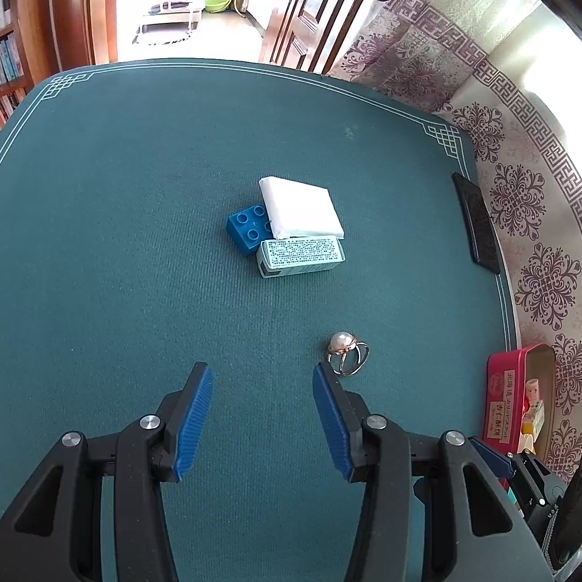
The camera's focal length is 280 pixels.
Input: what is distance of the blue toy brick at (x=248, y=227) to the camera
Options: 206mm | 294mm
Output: 206mm
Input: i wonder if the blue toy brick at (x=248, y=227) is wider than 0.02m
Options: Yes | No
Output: Yes
